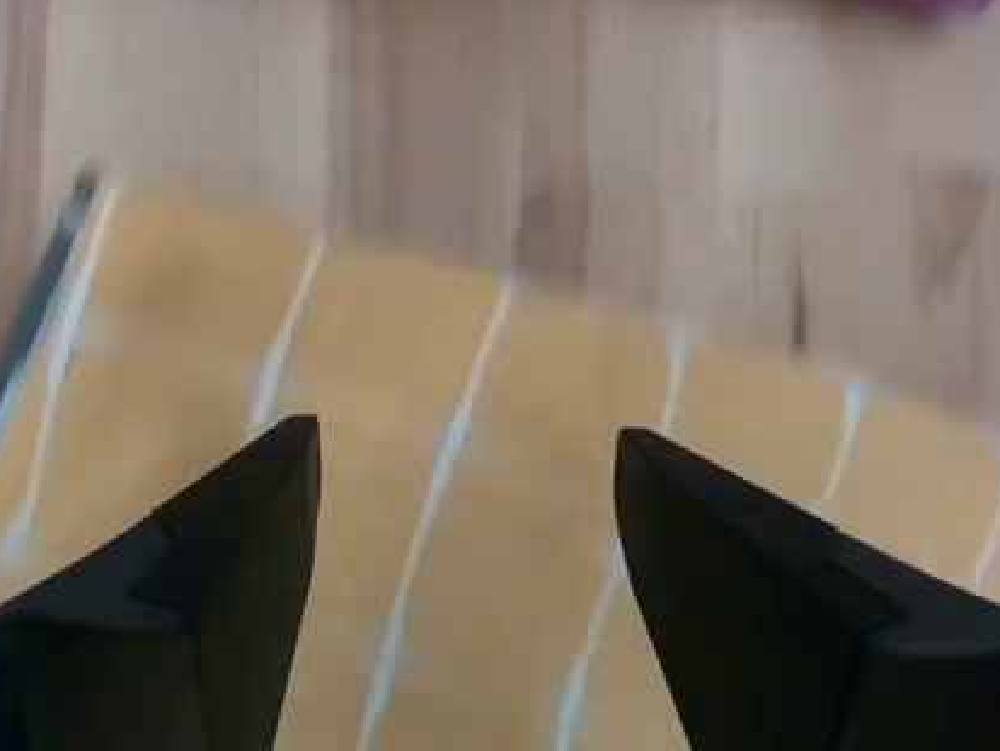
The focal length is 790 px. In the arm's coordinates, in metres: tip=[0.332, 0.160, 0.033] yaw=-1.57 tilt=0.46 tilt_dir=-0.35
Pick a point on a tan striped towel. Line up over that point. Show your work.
Tan striped towel: at (420, 413)
Spot straight below the gripper: (417, 431)
Gap right in the picture: about 0.001 m
Gap up in the picture: about 0.003 m
Picture right, in the arm's axes = (cos(yaw), sin(yaw)) = (cos(-1.57), sin(-1.57)) = (0.001, -1.000)
Picture up, in the arm's axes = (-sin(yaw), cos(yaw)) = (1.000, 0.001)
Move = gap right * picture right + gap up * picture up = 0.001 * (0.001, -1.000) + 0.003 * (1.000, 0.001) = (0.003, -0.001) m
New position = tip + move = (0.332, 0.160) + (0.003, -0.001) = (0.335, 0.159) m
Distance to move = sqrt(0.003^2 + (-0.001)^2) = 0.003 m
Already lined up (within 0.02 m)? 0.003 < 0.02, so yes
